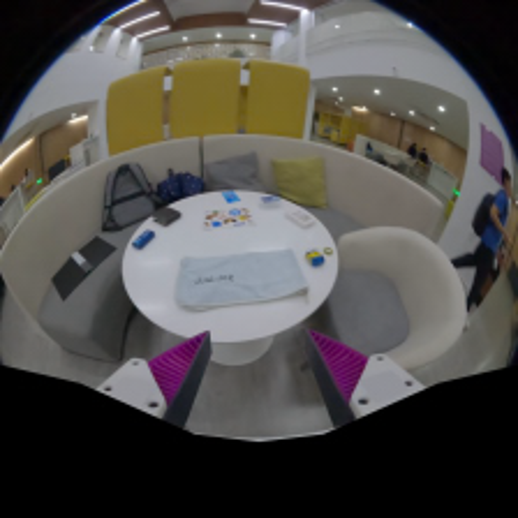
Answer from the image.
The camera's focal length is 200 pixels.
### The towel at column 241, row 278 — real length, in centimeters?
38.3 cm

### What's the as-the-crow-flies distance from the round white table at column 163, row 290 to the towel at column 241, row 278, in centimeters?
23.9 cm

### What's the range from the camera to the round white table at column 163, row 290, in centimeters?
54.5 cm

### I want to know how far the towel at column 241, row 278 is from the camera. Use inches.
23.2 in

